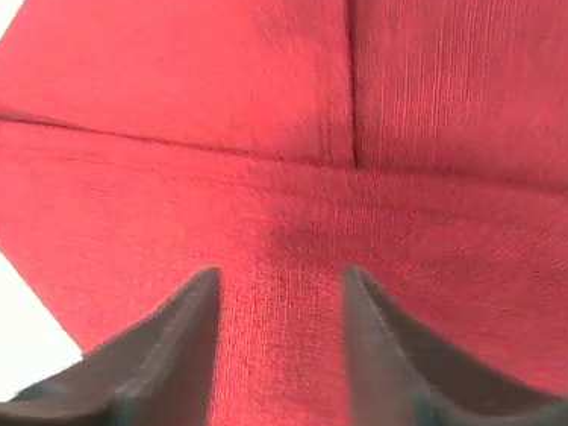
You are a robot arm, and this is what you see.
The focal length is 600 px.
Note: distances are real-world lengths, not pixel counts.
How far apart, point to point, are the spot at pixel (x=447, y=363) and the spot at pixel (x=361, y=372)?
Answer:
26 millimetres.
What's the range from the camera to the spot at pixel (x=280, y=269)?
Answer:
180 millimetres.
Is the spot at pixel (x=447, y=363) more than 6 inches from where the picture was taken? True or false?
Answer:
False.
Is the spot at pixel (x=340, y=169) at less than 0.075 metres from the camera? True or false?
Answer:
False.
